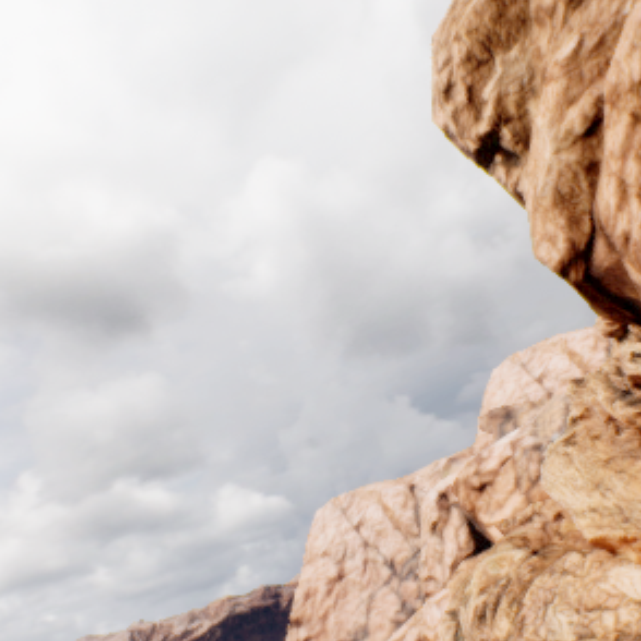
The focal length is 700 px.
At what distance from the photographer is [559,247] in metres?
8.79

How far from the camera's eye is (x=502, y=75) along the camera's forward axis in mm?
11162

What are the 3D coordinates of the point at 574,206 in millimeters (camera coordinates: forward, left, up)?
(8451, -3076, 1357)

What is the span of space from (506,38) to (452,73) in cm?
158

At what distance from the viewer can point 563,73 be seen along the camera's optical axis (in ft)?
28.0

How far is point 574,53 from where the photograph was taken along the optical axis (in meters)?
8.49

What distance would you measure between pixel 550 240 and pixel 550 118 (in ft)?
4.91

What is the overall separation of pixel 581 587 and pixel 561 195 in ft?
196

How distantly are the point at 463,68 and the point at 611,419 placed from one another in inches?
2024

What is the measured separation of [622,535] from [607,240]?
56.9 metres

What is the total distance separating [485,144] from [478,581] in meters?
63.5

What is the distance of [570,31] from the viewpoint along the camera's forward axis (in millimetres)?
8972

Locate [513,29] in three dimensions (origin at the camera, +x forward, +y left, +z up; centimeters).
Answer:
(1088, -296, 440)

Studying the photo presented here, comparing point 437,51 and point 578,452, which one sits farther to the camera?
point 578,452

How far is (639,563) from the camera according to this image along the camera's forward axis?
5754 centimetres

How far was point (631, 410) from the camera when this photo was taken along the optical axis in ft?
167

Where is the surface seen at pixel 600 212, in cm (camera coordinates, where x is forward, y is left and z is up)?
(792, -318, 120)

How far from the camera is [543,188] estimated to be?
8.75 m

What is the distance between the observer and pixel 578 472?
61.9 m
